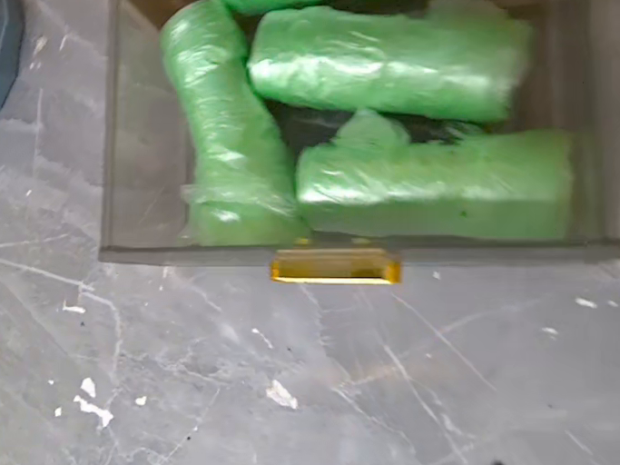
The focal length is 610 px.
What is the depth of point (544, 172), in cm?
22.0
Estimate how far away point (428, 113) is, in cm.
24.9
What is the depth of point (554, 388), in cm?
24.7
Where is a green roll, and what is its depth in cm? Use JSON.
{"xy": [245, 181], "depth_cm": 24.8}
